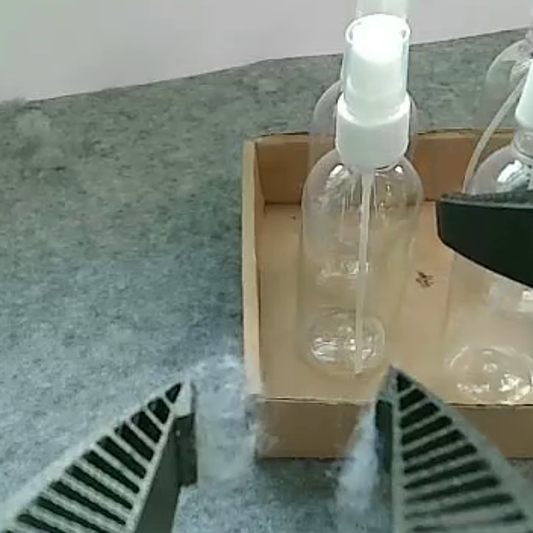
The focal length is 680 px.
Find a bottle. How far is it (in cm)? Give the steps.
Location: (362, 190)
Endpoints: (304, 184), (419, 204)
Size in pixels = √((419 - 304)² + (204 - 184)²) = 117 px
Actual size ≈ 3.9 cm
Depth = focal length × actual size / size in pixels = 680 × 3.9 / 117 = 22.7 cm
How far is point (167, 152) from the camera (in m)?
0.398
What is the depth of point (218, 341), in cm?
30.2
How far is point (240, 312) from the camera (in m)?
0.313
